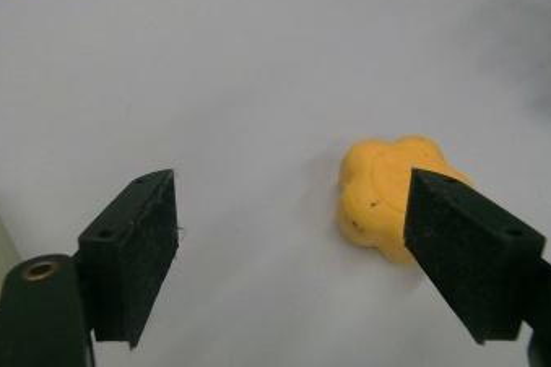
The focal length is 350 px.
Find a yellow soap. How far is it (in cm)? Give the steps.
Position in the image: (377, 163)
Edges: (356, 243), (429, 138)
Size in pixels = √((429 - 356)² + (243 - 138)²) = 128 px
Real size ≈ 6.7 cm
Distance = focal length × real size / size in pixels = 350 × 6.7 / 128 = 18.3 cm
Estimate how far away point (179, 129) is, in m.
0.224
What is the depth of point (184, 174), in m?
0.206
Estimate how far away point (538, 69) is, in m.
0.252
